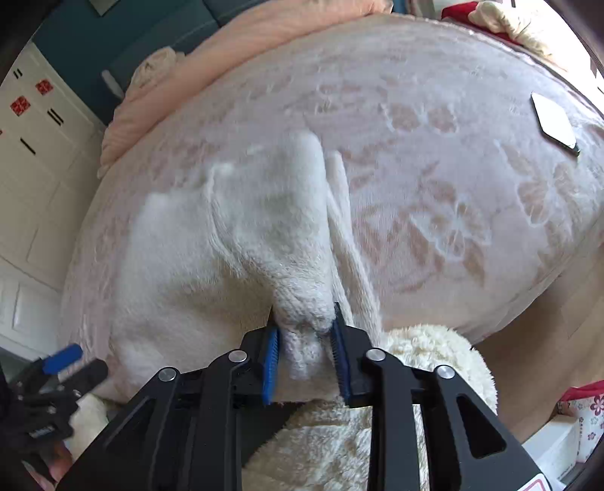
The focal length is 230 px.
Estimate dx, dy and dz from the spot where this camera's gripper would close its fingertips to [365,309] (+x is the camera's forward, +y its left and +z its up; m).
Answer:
(0.004, -0.036, 0.003)

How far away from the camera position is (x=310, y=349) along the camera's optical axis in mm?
103

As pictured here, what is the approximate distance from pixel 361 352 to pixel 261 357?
0.123 ft

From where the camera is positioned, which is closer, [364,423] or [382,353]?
[382,353]

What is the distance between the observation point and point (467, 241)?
16.1 centimetres

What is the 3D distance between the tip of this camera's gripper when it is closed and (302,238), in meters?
0.046

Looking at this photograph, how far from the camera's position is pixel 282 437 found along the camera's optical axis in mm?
133

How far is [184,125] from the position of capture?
556 mm

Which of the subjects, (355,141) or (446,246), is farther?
(355,141)

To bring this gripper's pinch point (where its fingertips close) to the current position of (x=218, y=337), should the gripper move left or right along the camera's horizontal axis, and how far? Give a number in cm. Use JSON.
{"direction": "left", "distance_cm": 6.0}

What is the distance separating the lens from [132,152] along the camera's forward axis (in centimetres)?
73.1

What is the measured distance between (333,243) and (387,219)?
0.246 ft

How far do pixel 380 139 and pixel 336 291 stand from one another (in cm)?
20.6

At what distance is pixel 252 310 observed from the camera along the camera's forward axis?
14.4cm

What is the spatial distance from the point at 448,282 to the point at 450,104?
27.1cm

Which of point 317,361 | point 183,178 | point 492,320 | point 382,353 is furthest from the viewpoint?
point 183,178

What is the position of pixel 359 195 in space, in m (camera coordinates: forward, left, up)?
(0.216, -0.053, 0.056)

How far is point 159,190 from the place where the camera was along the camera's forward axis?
40.2 cm

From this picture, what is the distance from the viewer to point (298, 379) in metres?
0.105

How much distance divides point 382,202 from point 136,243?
10.04 inches

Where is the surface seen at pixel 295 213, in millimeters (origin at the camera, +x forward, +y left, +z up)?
(145, 5, 25)

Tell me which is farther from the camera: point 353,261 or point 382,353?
point 353,261

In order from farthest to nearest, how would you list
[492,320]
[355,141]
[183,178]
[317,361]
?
[183,178]
[355,141]
[492,320]
[317,361]

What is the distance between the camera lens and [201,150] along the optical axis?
15.80 inches

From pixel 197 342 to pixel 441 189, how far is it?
244 millimetres

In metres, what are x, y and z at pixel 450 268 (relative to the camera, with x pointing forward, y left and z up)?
(0.160, -0.116, -0.011)

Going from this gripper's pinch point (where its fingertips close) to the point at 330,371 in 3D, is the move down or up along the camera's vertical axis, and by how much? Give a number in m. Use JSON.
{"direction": "down", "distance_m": 0.022}
